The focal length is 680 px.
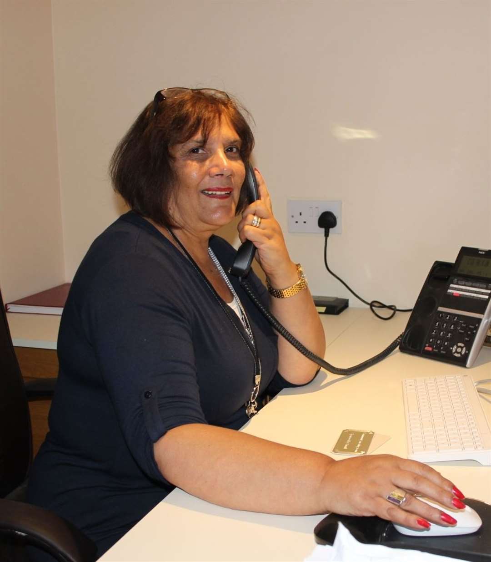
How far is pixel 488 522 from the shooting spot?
83cm

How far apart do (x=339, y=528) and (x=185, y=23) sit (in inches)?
69.5

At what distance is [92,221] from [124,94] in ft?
1.46

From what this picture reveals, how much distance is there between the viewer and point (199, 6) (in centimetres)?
210

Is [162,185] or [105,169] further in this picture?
[105,169]

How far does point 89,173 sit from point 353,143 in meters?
0.91

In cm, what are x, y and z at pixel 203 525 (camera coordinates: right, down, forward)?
(-6, 32, 88)

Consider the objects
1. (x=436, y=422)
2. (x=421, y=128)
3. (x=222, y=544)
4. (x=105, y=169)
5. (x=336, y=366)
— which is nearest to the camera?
(x=222, y=544)

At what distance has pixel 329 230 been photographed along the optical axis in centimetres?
209

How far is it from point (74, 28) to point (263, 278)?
1039 millimetres

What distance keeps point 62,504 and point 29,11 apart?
5.34ft

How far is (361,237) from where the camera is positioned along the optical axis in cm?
207

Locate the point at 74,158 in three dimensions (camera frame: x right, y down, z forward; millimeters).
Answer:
(-589, -423, 2324)

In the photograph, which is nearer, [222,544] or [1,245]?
[222,544]

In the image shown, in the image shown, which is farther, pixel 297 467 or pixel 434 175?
pixel 434 175

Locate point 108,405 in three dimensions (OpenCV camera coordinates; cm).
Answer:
(-24, 22, 117)

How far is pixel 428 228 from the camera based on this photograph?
199 cm

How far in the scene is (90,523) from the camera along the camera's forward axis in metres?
1.13

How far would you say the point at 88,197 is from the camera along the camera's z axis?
2336 millimetres

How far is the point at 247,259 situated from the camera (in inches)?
57.2

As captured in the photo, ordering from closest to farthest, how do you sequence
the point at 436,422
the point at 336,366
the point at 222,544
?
the point at 222,544
the point at 436,422
the point at 336,366

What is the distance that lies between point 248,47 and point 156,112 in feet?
2.86

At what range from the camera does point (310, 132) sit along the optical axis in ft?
6.76
